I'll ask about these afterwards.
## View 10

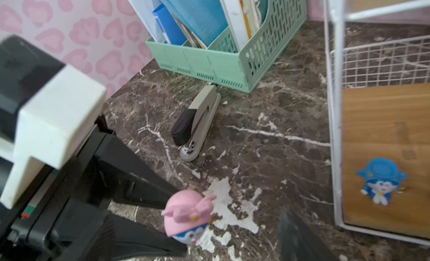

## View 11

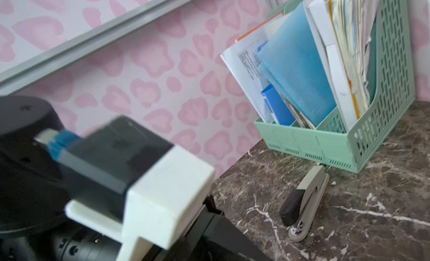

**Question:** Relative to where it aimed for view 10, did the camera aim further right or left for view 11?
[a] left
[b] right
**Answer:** a

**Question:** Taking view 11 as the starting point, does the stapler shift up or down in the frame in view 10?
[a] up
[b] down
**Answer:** a

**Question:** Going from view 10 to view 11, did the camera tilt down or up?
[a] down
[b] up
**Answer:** b

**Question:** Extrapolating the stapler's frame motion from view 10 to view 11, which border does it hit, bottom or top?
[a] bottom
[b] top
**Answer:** a

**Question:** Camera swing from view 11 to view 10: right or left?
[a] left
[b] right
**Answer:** b

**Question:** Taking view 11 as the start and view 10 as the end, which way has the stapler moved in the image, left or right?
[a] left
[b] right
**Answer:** a

